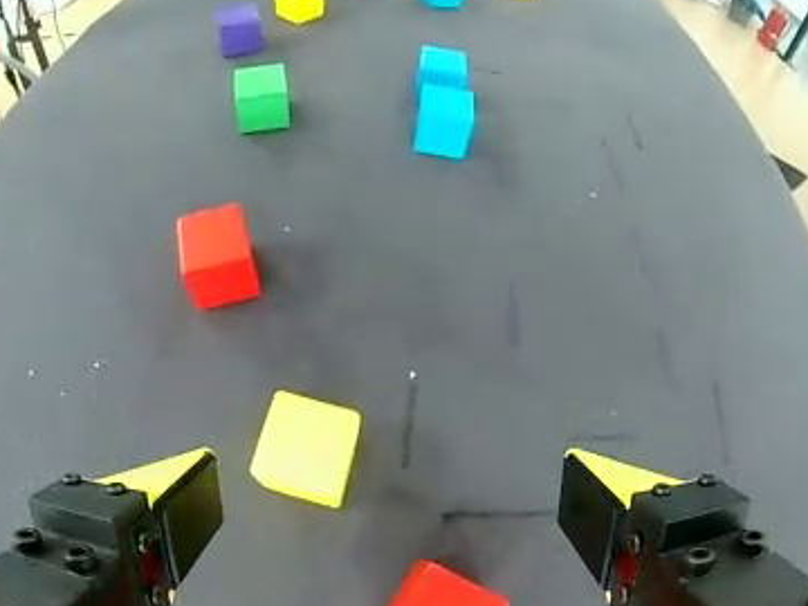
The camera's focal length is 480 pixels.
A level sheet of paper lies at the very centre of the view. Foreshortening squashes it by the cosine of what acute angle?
About 31 degrees.
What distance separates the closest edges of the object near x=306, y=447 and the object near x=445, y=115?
About 6 inches.
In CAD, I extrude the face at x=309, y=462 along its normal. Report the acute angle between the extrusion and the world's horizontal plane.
About 89 degrees.
